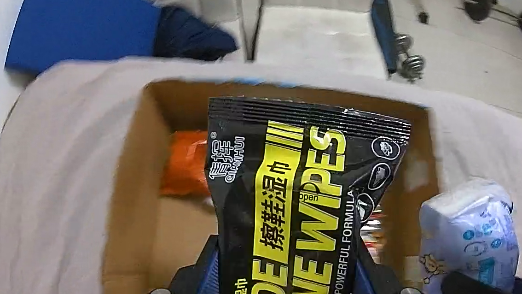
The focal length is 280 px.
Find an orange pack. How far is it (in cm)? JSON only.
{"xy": [184, 167], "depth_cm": 30.7}
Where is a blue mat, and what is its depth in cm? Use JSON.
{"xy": [78, 15], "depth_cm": 44.9}
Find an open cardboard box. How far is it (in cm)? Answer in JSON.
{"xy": [129, 204], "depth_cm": 27.0}
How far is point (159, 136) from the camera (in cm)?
33.1
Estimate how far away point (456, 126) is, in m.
0.408
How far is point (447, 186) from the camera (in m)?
0.377
